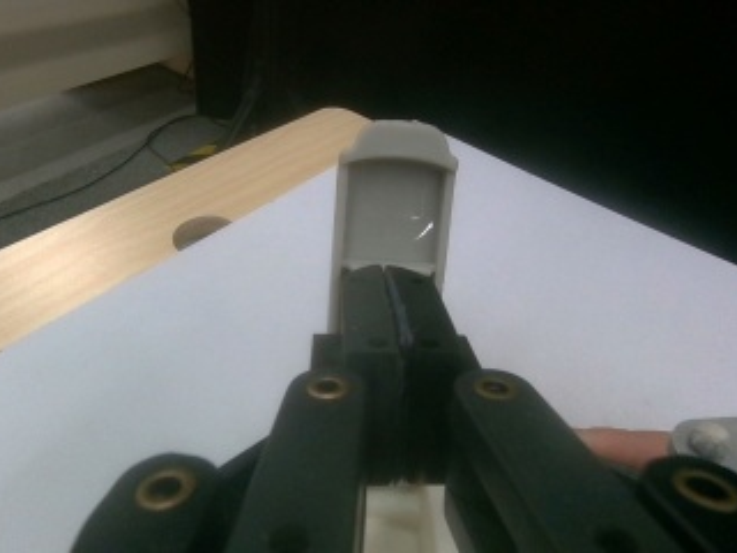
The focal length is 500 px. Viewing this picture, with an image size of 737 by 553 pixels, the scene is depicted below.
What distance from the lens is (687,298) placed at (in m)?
0.37

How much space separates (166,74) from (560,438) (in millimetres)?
2277

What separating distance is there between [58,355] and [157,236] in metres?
0.13

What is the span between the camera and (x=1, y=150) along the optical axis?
149.3 centimetres

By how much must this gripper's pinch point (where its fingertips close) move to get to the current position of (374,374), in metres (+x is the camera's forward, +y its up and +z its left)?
(-0.030, -0.009, 0.001)

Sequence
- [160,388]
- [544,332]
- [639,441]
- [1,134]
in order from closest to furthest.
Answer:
[639,441]
[160,388]
[544,332]
[1,134]

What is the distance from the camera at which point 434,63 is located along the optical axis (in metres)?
0.79

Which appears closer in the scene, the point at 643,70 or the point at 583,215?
the point at 583,215

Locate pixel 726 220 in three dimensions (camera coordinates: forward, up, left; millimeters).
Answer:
(597, 65, -409)

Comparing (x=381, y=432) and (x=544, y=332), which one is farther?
(x=544, y=332)

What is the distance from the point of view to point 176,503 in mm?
56

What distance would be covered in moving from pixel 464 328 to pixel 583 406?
0.257 feet

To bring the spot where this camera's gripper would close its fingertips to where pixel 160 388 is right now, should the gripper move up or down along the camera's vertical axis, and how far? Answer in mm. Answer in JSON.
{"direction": "down", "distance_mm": 50}

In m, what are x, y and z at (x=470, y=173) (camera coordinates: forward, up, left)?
(0.449, 0.090, -0.090)

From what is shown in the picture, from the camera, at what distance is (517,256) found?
1.228ft

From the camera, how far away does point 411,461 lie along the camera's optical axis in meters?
0.09

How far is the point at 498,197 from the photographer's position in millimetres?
428

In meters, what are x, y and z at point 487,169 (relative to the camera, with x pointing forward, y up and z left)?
(0.459, 0.097, -0.106)

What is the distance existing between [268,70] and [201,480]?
4.170 ft

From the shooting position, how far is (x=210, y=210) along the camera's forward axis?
392mm

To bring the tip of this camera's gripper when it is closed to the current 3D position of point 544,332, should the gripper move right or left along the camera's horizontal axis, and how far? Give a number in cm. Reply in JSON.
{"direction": "right", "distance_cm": 10.9}

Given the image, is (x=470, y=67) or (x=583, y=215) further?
(x=470, y=67)

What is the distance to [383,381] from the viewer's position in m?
0.08

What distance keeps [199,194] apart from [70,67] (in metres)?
1.24

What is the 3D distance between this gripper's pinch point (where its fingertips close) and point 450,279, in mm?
238

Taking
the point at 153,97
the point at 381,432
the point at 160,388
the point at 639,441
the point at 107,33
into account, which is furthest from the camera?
the point at 153,97
